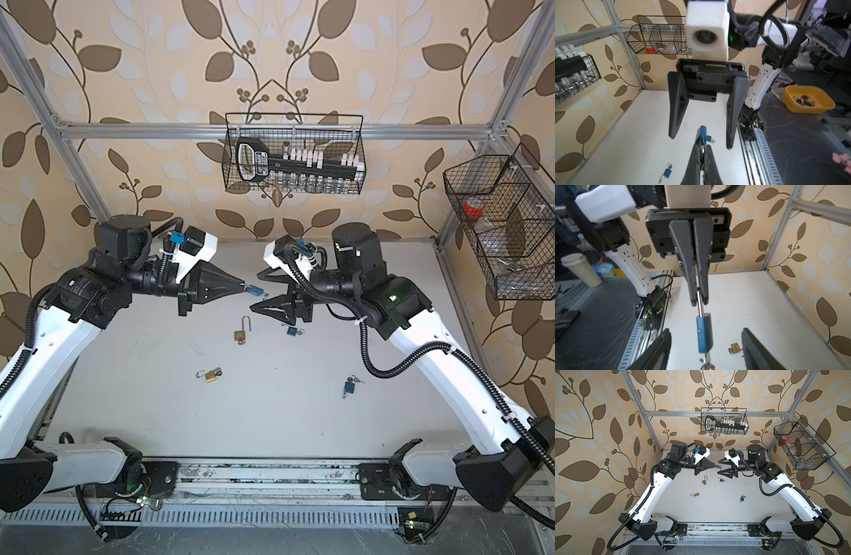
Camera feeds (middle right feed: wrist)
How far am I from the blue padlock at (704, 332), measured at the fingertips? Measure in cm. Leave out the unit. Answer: 1.6
